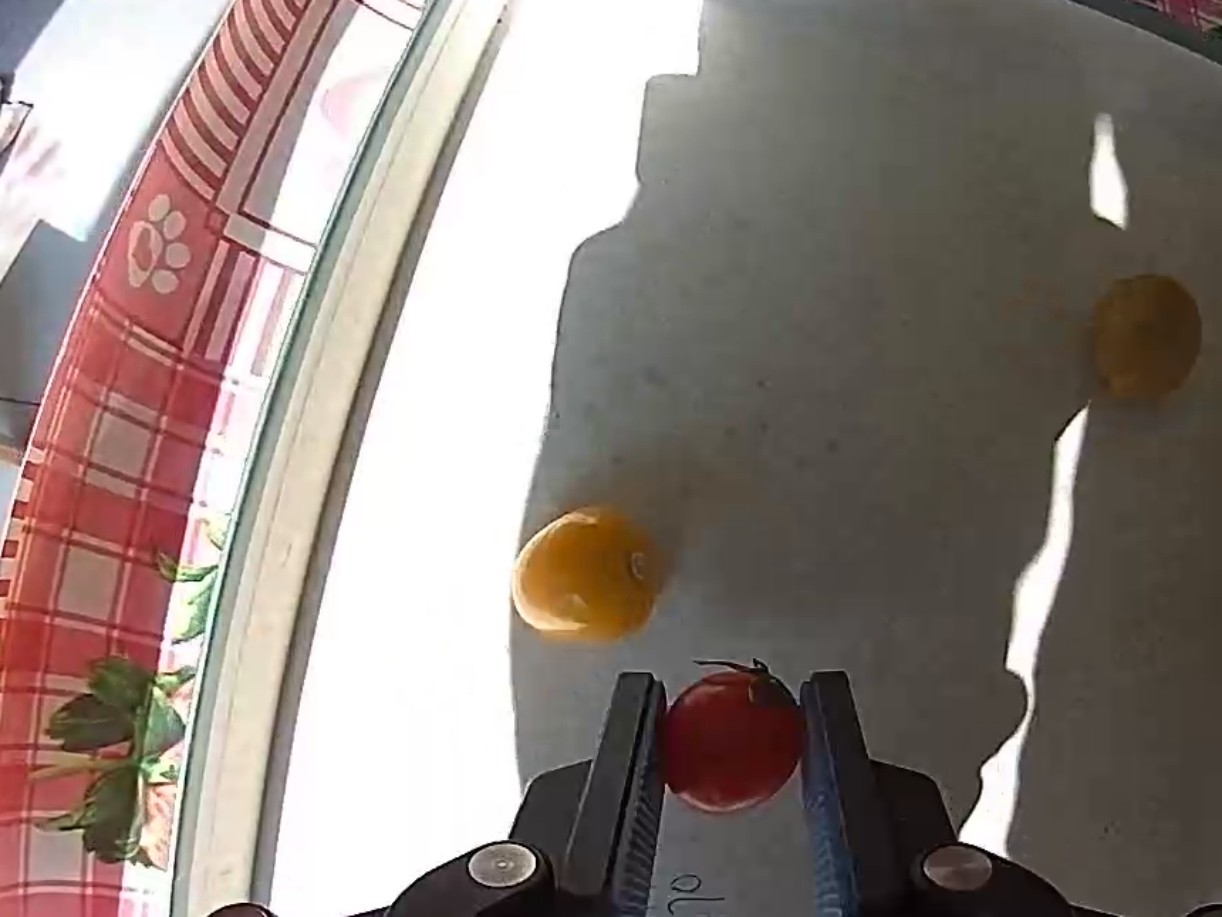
Q: On the screen, which way vertically is the brown fruit located at 1147,320 from the small red tomato located at 736,724? Up or down?
A: up
Q: If the small red tomato located at 736,724 were picked up and set down at the brown fruit located at 1147,320, which way would it have moved across the image: left or right?
A: right
Q: Based on the image, is the small red tomato located at 736,724 less than 4 cm across? Yes or no?
A: yes
